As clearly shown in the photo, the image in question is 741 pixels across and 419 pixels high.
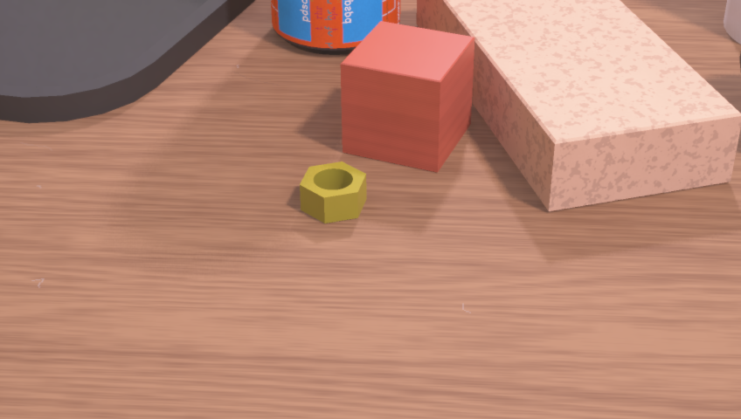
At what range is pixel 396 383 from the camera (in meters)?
0.324

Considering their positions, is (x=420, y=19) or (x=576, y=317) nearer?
(x=576, y=317)

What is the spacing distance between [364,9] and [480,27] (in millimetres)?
53

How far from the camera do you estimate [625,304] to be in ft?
1.154

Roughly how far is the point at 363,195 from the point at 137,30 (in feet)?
0.518

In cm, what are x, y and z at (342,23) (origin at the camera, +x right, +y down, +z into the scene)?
(-1.1, -7.3, 47.3)

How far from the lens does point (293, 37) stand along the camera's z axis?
48.3 cm

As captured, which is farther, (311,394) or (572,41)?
(572,41)

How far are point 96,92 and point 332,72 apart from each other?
0.300ft

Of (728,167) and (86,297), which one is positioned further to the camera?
(728,167)

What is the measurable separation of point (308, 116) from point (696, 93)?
0.138 m

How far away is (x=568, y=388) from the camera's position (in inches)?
12.69

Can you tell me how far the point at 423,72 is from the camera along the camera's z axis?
39.6 cm

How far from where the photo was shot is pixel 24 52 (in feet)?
1.581

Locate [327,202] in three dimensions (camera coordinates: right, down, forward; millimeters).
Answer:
(-14, -2, 382)

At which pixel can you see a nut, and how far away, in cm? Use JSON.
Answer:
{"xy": [333, 192], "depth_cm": 38.3}

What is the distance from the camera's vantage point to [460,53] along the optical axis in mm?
408

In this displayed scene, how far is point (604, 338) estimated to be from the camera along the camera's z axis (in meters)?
0.339
